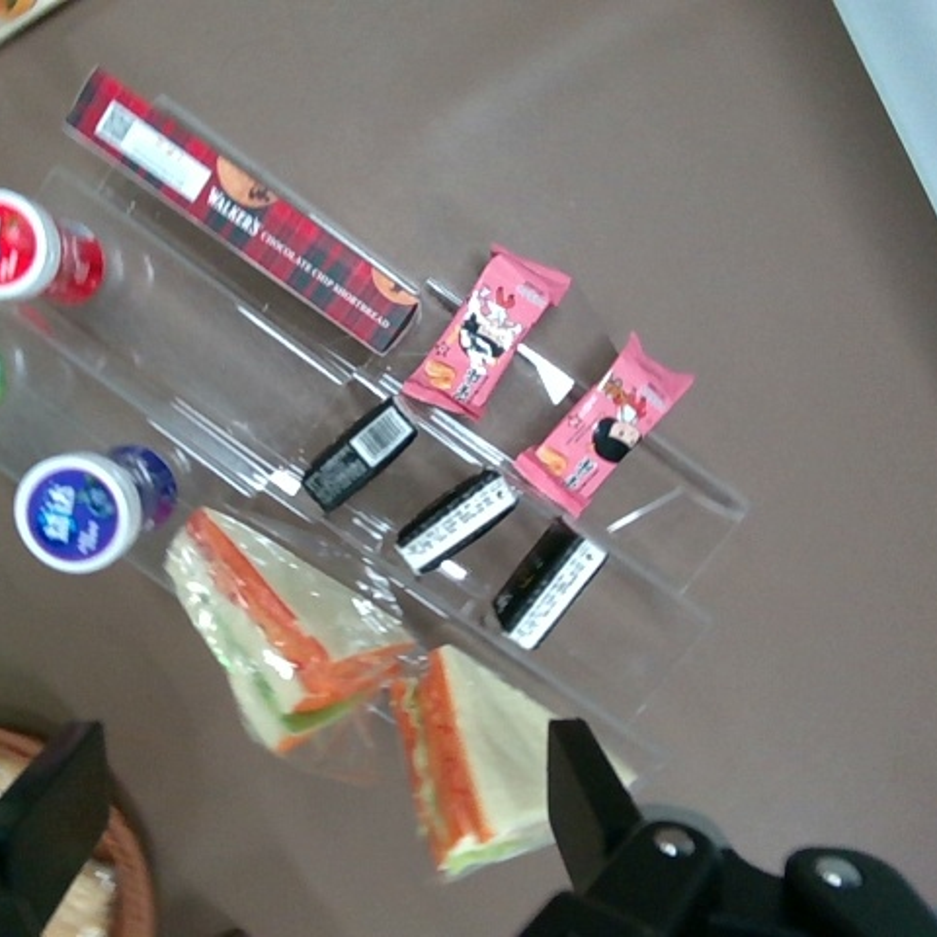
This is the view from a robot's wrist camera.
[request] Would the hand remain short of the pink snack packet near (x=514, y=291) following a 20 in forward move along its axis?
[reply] no
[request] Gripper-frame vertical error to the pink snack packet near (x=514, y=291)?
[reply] 4.9 in up
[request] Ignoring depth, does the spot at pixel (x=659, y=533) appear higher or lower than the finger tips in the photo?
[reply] higher
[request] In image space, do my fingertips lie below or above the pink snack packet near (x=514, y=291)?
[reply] below
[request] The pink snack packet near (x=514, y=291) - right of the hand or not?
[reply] yes
